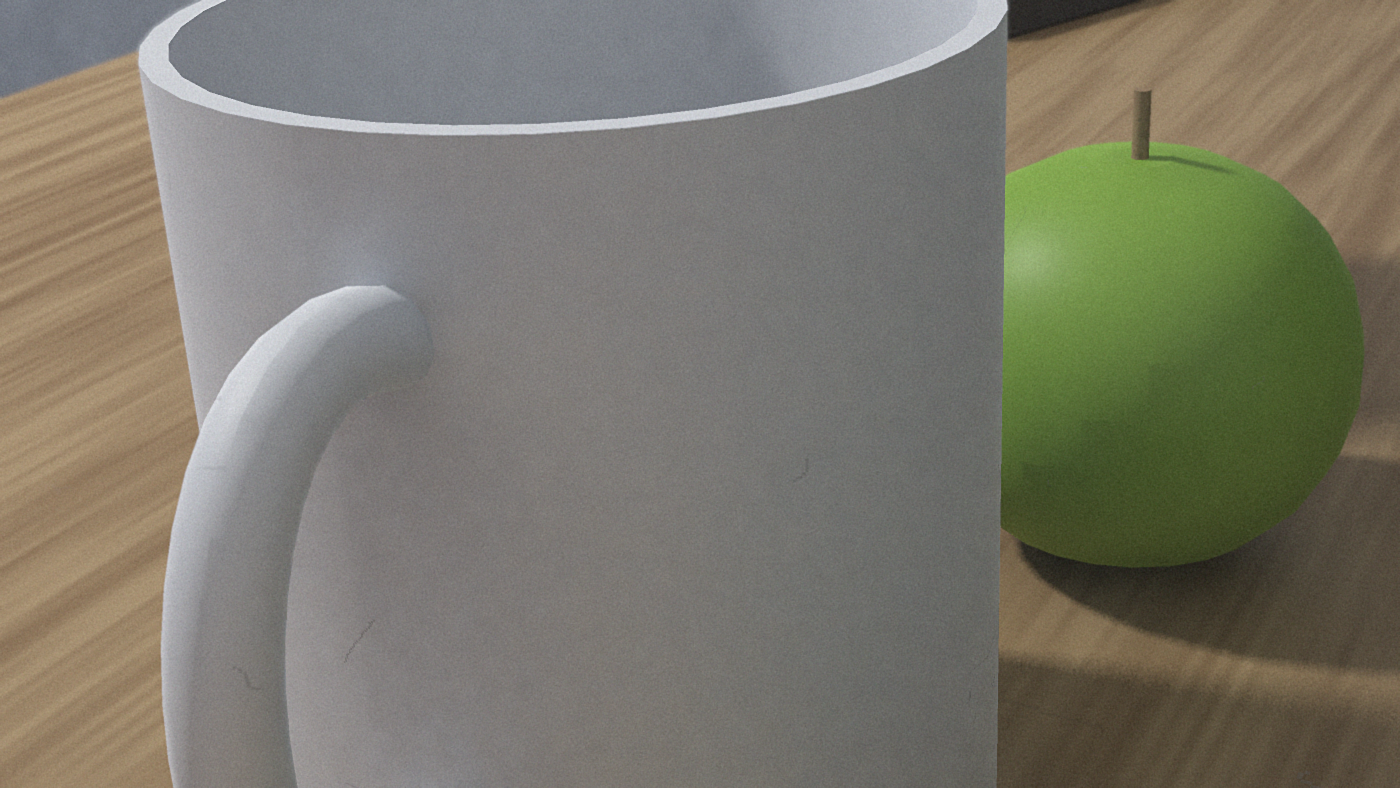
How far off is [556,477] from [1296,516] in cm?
16.9

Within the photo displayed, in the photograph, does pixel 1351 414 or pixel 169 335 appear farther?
pixel 169 335

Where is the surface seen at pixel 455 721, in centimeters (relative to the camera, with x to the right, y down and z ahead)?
(-2.4, 3.3, 20.0)

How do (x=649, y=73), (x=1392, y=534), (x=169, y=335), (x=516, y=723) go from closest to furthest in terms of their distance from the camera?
(x=516, y=723)
(x=649, y=73)
(x=1392, y=534)
(x=169, y=335)

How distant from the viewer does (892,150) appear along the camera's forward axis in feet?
0.611

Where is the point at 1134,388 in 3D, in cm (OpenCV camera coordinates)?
(5.9, -0.1, 27.0)

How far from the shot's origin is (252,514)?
16.1 cm

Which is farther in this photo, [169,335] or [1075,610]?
[169,335]

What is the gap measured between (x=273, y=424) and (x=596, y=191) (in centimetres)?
3.5

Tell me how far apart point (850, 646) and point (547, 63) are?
3.78 inches

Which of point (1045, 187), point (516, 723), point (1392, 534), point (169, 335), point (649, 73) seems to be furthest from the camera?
point (169, 335)

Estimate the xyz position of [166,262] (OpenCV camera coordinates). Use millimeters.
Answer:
(-121, -30, 452)

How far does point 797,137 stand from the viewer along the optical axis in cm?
17.9

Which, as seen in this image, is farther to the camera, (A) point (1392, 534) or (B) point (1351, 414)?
(A) point (1392, 534)

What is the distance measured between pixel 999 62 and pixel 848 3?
0.045 m

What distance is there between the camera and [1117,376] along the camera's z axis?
0.270 meters

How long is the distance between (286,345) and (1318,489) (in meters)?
0.208

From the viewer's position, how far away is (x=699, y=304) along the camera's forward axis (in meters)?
0.181

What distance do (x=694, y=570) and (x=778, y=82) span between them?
0.282 ft

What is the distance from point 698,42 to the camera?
258 millimetres

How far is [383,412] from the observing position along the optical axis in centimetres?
18.8

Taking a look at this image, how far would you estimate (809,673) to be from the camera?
0.201 m

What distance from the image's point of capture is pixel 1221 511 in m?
0.278
